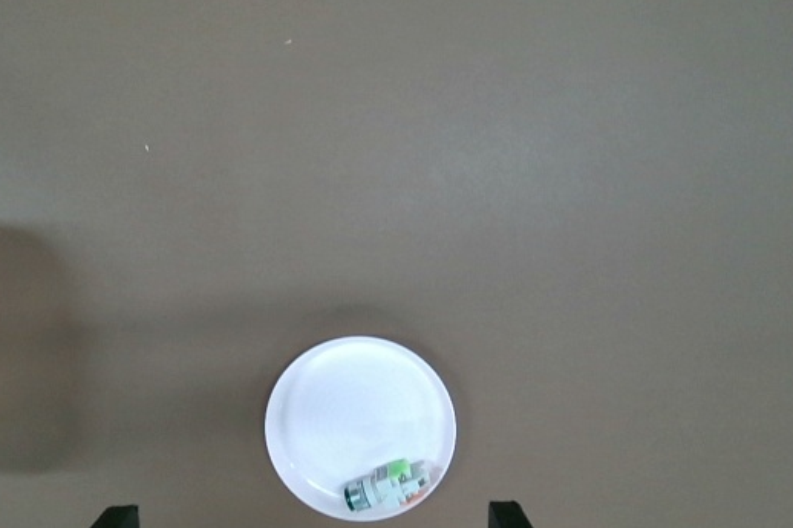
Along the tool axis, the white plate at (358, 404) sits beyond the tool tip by 0.41 m.
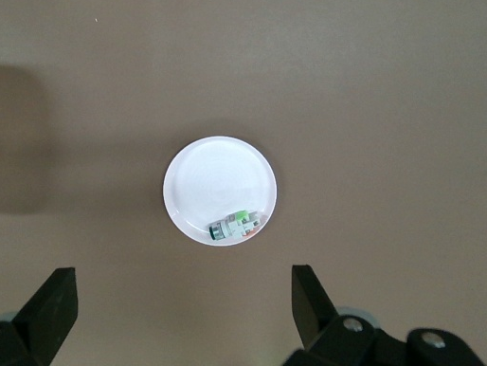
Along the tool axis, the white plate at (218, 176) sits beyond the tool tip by 0.44 m.
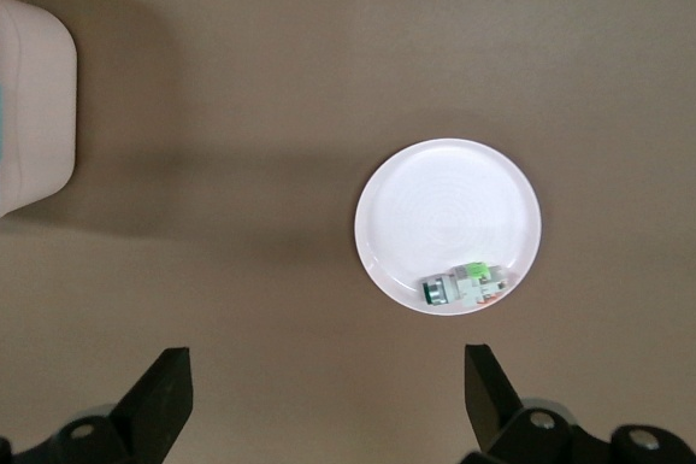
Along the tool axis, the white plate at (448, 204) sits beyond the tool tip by 0.32 m.
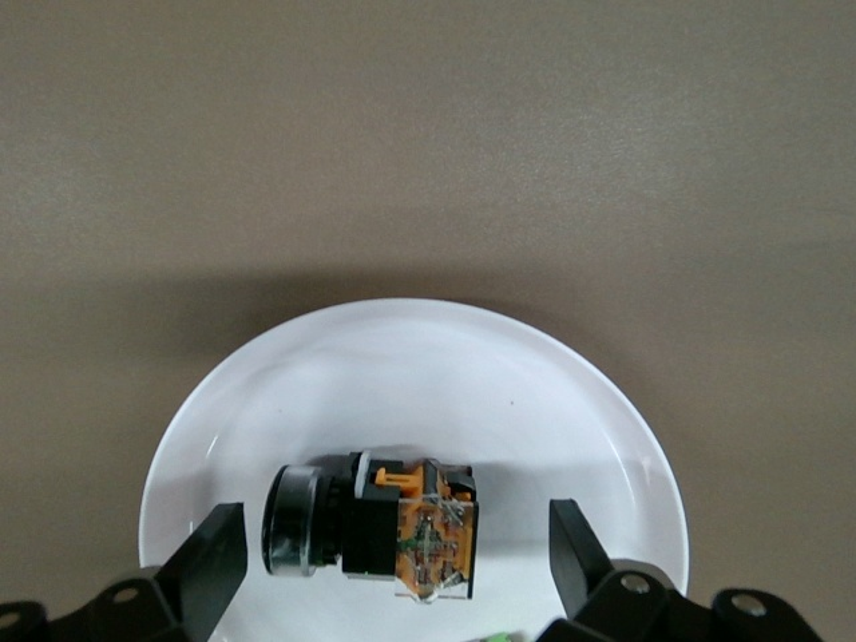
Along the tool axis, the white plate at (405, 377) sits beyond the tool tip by 0.02 m.
